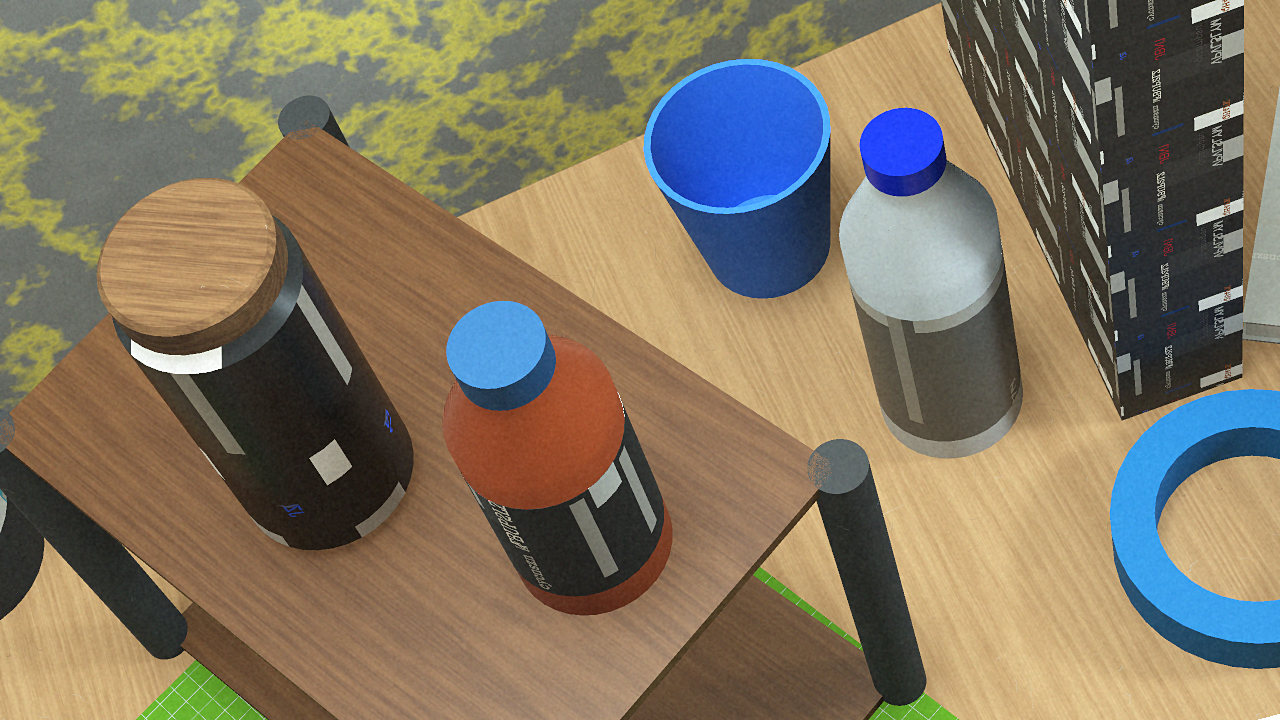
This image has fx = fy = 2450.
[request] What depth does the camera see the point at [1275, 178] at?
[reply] Somewhere near 1040 millimetres.
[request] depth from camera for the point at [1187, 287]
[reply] I'd say 940 millimetres.
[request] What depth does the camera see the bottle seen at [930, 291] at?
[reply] 911 millimetres.
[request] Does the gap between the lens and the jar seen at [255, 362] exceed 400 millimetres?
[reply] yes
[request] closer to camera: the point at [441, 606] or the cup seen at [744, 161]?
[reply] The point at [441, 606] is nearer.
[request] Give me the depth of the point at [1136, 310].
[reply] 944 millimetres or so.
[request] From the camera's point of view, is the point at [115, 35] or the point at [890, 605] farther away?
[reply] That's the point at [115, 35].
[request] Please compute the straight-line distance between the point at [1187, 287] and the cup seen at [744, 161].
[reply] It's about 226 millimetres.
